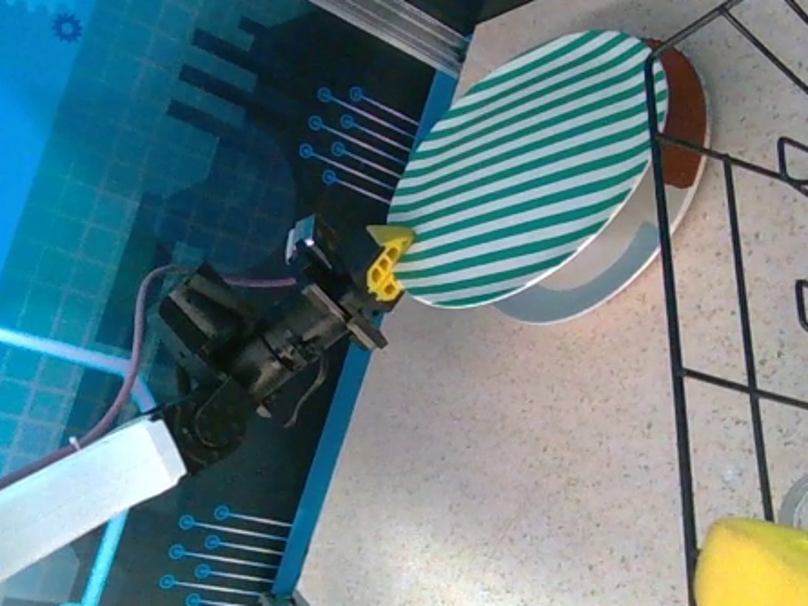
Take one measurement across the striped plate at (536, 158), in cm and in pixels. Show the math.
True size ≈ 24.3 cm
Edge pixels: (407, 288), (647, 48)
Size in the image = sqrt((647 - 407)^2 + (288 - 48)^2) = 339 px
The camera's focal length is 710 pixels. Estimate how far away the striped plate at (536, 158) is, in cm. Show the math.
Distance from the camera = focal length * true size / size in the image = 710 * 24.3 / 339 = 50.9 cm
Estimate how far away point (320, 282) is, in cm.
58.9
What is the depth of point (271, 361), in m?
0.594
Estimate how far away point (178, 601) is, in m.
0.843
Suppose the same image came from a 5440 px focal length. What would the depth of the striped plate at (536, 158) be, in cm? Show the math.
Distance from the camera = focal length * true size / size in the image = 5440 * 24.3 / 339 = 389.9 cm
